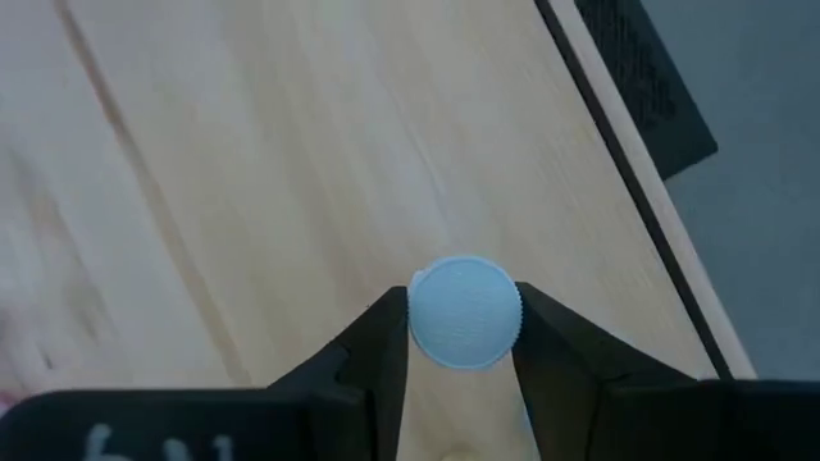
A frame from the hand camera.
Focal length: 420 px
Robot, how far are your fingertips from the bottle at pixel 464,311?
16 millimetres

